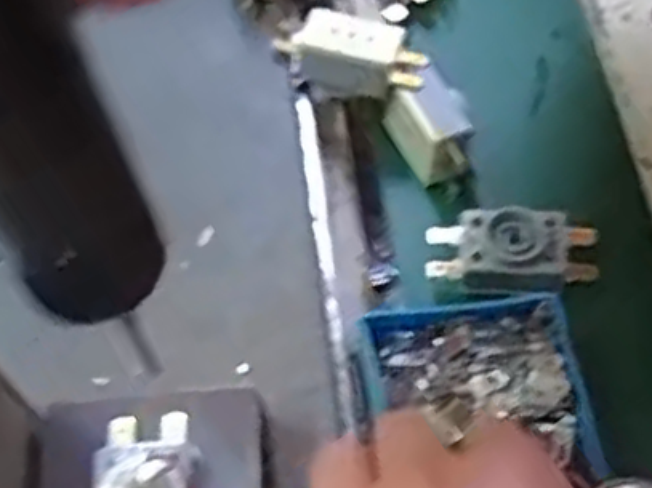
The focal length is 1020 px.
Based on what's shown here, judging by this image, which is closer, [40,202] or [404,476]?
[40,202]

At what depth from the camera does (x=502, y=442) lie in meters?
0.260

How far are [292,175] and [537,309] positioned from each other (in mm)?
103

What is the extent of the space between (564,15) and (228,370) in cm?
23.1

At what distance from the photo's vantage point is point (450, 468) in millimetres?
257

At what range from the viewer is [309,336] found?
1.149 feet

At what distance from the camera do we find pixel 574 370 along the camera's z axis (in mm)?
343

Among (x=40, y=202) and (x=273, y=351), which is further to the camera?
(x=273, y=351)

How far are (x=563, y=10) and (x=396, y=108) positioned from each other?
10.1 cm

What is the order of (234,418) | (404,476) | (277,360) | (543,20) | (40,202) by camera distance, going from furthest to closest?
(543,20) → (277,360) → (234,418) → (404,476) → (40,202)

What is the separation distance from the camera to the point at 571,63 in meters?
0.449

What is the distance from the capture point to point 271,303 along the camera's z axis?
0.357m

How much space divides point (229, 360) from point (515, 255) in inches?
4.33

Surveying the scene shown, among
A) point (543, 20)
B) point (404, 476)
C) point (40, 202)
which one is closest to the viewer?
point (40, 202)

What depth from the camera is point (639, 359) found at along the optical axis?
1.243 feet

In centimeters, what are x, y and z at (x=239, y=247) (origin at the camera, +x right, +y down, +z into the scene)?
(-3.1, 0.1, 36.8)

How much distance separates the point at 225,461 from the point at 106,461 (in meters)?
0.034

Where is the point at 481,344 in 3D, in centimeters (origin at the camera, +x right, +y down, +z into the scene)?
(5.3, 3.5, 35.2)

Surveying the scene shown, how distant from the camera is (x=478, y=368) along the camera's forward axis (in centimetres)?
34.8

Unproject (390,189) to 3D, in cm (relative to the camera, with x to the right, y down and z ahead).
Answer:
(2.6, -2.2, 42.2)

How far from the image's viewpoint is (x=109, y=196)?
8.68 inches

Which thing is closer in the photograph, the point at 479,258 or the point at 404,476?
the point at 404,476

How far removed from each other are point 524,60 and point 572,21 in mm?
34
